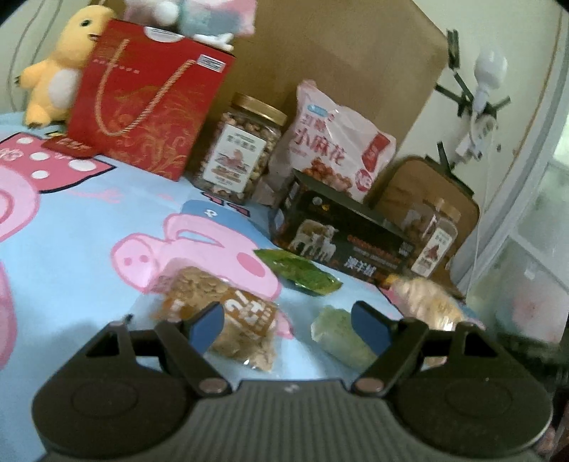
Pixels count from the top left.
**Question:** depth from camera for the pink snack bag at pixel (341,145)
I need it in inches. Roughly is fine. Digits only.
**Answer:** 17

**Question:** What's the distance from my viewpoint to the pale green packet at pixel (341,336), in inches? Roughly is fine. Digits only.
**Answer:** 8

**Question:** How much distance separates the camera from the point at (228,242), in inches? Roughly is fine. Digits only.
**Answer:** 11

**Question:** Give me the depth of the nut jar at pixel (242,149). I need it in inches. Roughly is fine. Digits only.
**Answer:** 14

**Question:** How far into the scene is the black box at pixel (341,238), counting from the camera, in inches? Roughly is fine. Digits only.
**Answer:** 13

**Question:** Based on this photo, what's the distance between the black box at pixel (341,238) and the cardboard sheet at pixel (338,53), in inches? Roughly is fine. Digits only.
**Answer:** 14

